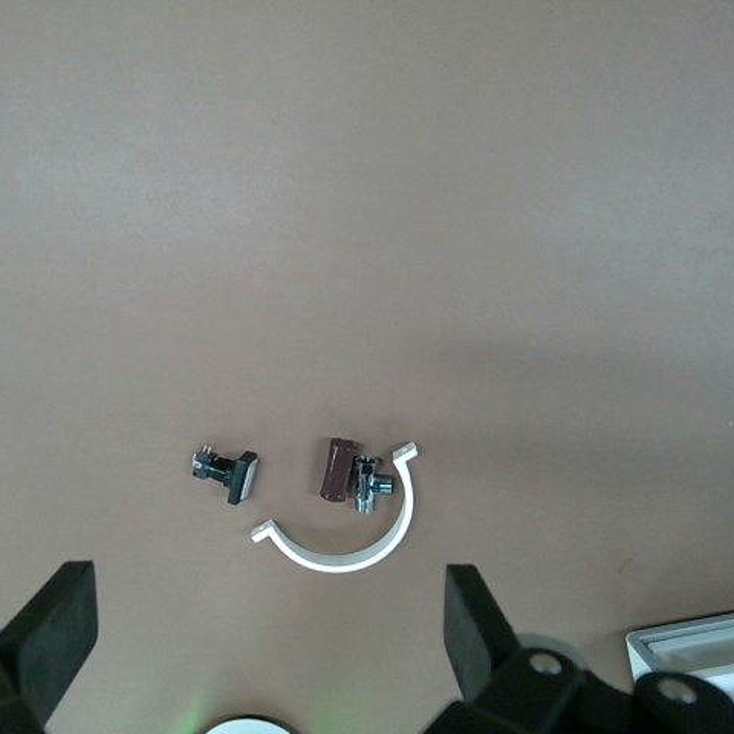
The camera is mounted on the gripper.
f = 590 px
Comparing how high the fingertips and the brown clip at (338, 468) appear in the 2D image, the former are lower.
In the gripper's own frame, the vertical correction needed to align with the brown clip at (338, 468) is 2.9 inches down.
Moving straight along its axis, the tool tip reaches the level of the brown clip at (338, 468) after 17.3 inches.
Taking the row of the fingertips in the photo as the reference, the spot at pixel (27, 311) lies above it.
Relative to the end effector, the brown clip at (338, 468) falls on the right.
